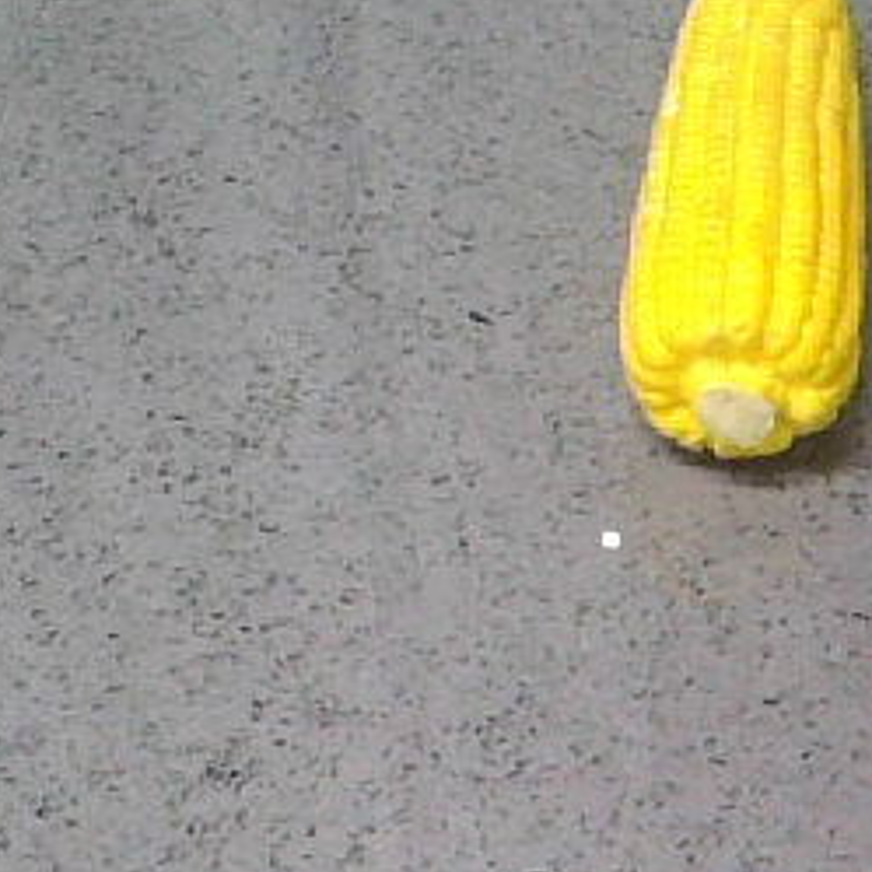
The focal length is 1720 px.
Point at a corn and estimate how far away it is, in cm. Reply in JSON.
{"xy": [744, 295], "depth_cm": 34.5}
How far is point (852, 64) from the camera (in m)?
0.411
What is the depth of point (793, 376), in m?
0.346
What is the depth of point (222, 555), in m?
0.354
